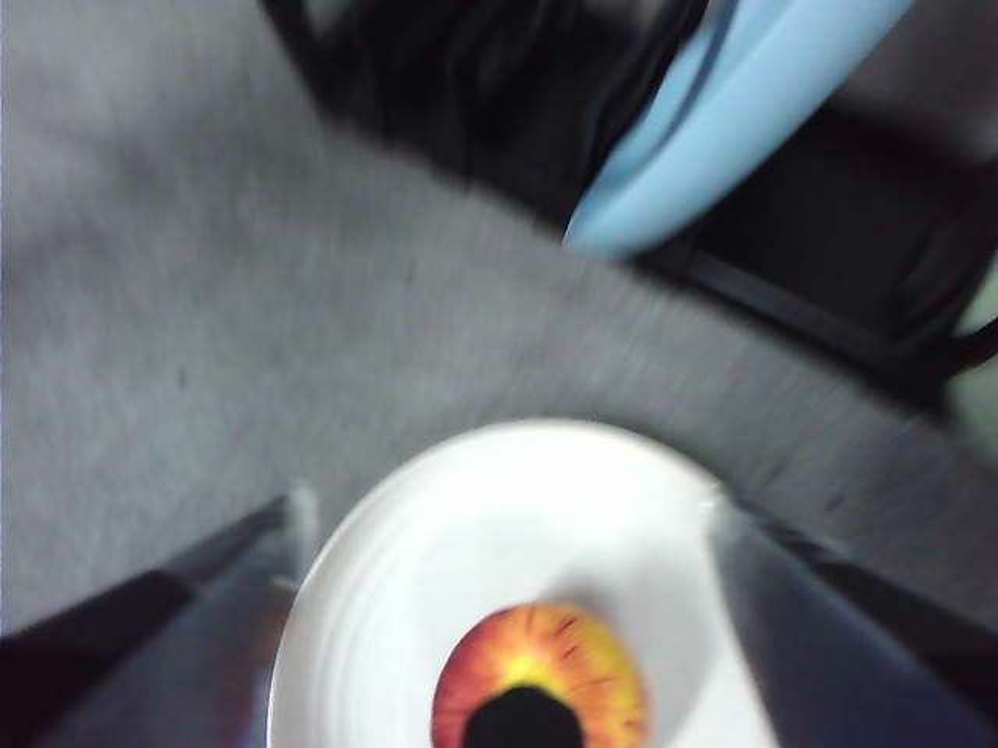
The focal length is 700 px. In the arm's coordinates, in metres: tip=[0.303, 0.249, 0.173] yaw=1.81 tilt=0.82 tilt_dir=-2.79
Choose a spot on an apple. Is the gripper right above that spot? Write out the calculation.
Apple: at (538, 678)
Going straight down, the gripper lands at: (552, 609)
Gap right in the picture ≈ -0.001 m
Gap up in the picture ≈ -0.026 m
Picture right, in the arm's axes = (cos(yaw), sin(yaw)) = (cos(1.81), sin(1.81)) = (-0.237, 0.972)
Picture up, in the arm's axes = (-sin(yaw), cos(yaw)) = (-0.972, -0.237)
Move = gap right × picture right + gap up × picture up = -0.001 × (-0.237, 0.972) + (-0.026) × (-0.972, -0.237) = (0.026, 0.005) m
New position = tip + move = (0.303, 0.249) + (0.026, 0.005) = (0.329, 0.254) m
Distance to move = √(0.026² + 0.005²) = 0.026 m
Lined up (within 0.02 m)? 0.026 ≥ 0.02, so no
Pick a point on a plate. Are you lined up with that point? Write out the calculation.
Plate: at (407, 592)
Going straight down, the gripper lands at: (552, 609)
Gap right in the picture ≈ -0.058 m
Gap up in the picture ≈ 0.006 m
Picture right, in the arm's axes = (cos(yaw), sin(yaw)) = (cos(1.81), sin(1.81)) = (-0.237, 0.972)
Picture up, in the arm's axes = (-sin(yaw), cos(yaw)) = (-0.972, -0.237)
Move = gap right × picture right + gap up × picture up = -0.058 × (-0.237, 0.972) + 0.006 × (-0.972, -0.237) = (0.008, -0.058) m
New position = tip + move = (0.303, 0.249) + (0.008, -0.058) = (0.311, 0.191) m
Distance to move = √(0.008² + (-0.058)²) = 0.059 m
Lined up (within 0.02 m)? 0.059 ≥ 0.02, so no
